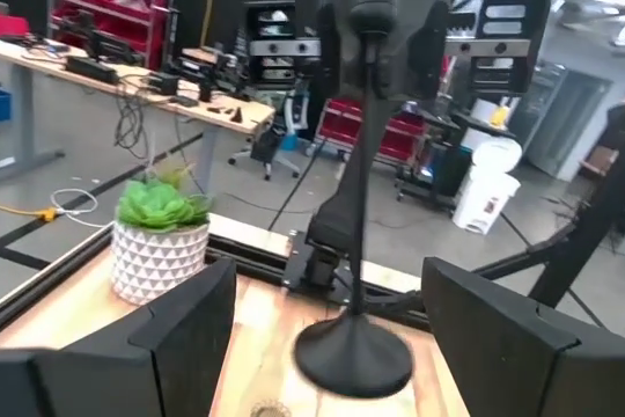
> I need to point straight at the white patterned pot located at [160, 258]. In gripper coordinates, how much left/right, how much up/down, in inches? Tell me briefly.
It's 8 inches to the left and 7 inches down.
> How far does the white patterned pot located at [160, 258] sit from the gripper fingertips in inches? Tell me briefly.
Distance is 17 inches.
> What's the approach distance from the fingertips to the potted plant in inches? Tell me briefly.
Estimated 14 inches.
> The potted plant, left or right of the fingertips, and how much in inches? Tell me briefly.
My estimate is 7 inches to the left.
